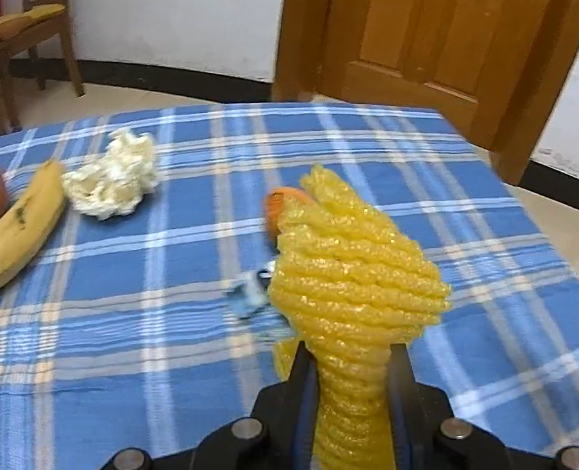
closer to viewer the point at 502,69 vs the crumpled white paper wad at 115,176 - The crumpled white paper wad at 115,176.
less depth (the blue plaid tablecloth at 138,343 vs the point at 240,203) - The blue plaid tablecloth at 138,343.
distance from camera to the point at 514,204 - 30.3cm.
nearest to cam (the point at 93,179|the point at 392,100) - The point at 93,179.
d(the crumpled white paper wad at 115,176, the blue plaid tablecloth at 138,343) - 10.1cm.
